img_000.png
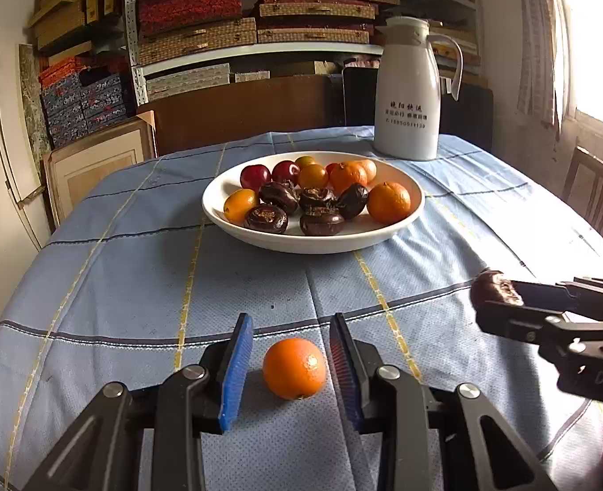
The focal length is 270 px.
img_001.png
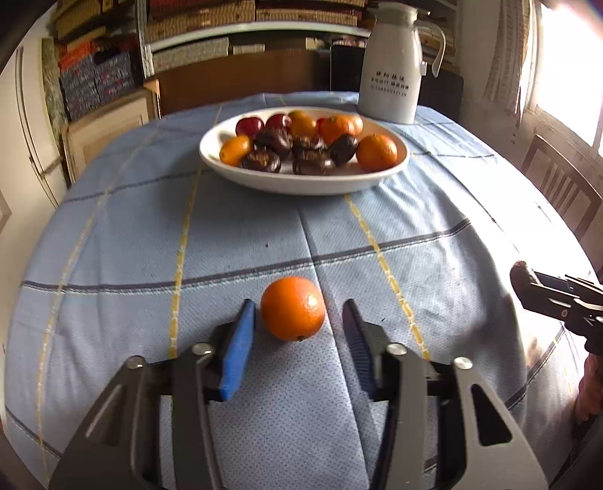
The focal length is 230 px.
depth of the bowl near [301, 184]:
180 millimeters
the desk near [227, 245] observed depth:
182 millimeters
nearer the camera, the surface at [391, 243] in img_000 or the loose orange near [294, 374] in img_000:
the loose orange near [294, 374] in img_000
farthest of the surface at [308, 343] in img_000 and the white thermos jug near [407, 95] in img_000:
the white thermos jug near [407, 95] in img_000
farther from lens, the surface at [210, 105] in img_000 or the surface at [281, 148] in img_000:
the surface at [210, 105] in img_000
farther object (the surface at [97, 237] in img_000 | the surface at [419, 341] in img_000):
the surface at [97, 237] in img_000
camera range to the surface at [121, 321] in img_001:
130 millimeters
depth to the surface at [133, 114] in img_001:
773 millimeters
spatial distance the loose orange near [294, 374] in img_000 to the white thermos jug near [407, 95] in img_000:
497 millimeters
